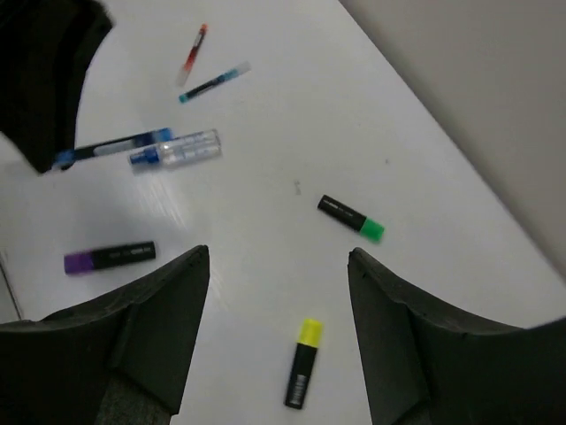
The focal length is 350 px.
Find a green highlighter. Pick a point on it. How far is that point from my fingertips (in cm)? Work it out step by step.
Where the fingertips would meet: at (277, 254), depth ~ 14.9 cm
Green highlighter: at (370, 229), depth ~ 51.3 cm
Forward = object depth - fingertip depth = 51.3 - 14.9 = 36.4 cm
Right of the fingertips ~ 12.3 cm
Down from the fingertips ~ 1.0 cm
Distance = sqrt(forward**2 + right**2 + down**2) = sqrt(36.4**2 + 12.3**2 + 1.0**2) = 38.4 cm
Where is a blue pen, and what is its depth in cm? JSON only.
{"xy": [242, 68], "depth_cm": 60.3}
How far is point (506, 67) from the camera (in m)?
0.50
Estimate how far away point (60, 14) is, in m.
0.22
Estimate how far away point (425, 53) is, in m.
0.60
